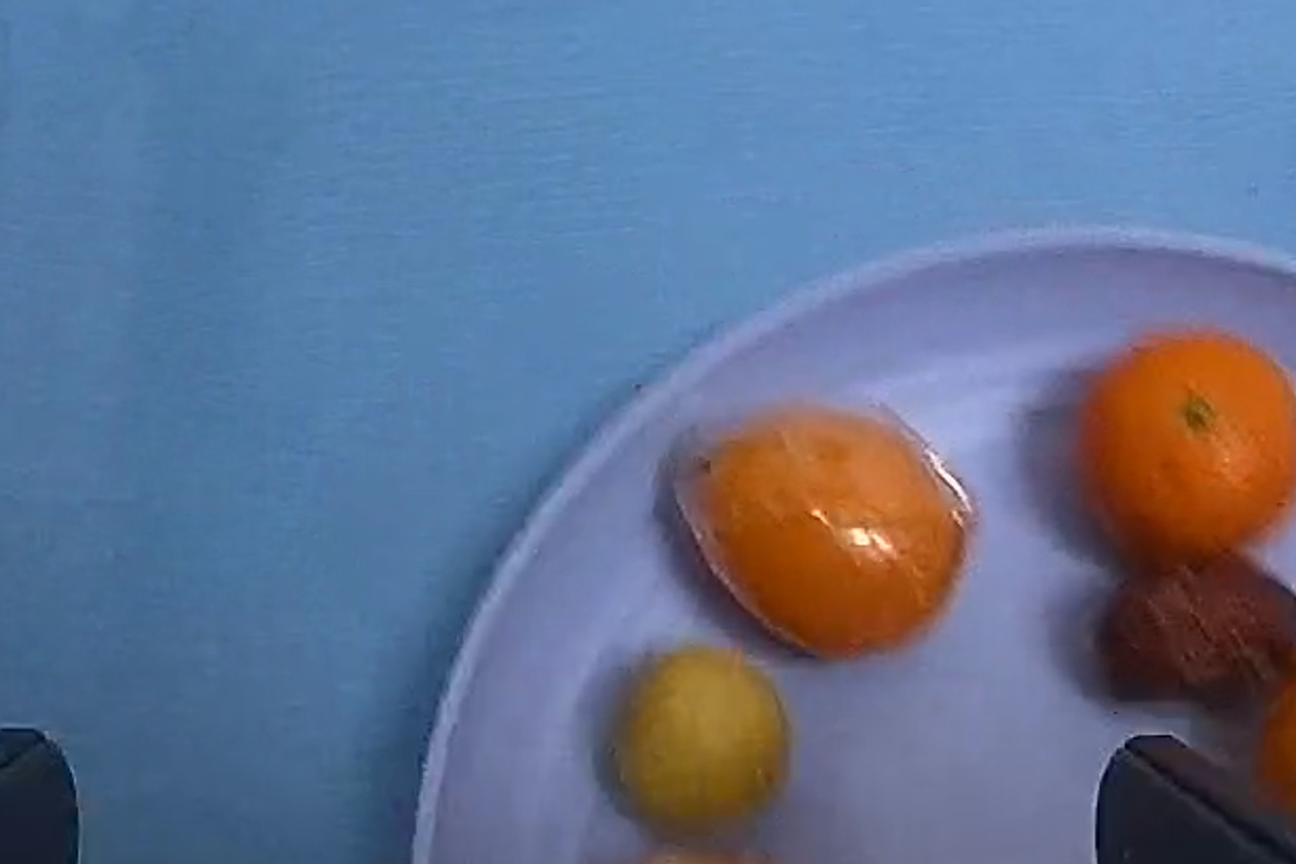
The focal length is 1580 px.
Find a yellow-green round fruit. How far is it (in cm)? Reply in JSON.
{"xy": [707, 734], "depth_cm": 21.5}
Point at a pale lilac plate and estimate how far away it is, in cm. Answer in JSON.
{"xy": [931, 820], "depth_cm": 22.0}
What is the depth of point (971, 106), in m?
0.294
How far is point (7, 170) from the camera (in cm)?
30.4
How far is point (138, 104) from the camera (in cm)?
31.7
